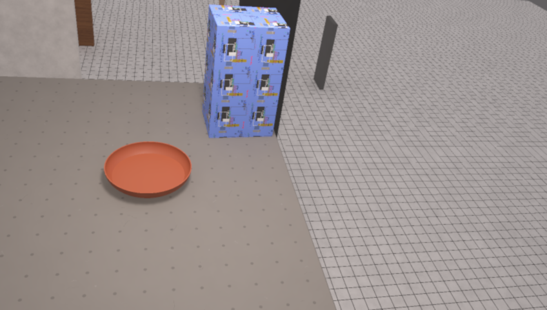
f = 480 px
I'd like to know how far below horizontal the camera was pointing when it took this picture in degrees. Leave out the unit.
35

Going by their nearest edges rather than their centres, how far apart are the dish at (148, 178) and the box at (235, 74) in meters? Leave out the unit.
0.091

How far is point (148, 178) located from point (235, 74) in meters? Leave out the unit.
0.240

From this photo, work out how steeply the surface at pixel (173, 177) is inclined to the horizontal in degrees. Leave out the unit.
0

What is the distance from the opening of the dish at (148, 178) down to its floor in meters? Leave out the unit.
0.018

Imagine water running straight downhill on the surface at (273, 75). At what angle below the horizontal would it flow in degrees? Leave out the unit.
90

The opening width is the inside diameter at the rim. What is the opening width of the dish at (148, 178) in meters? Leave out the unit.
0.138

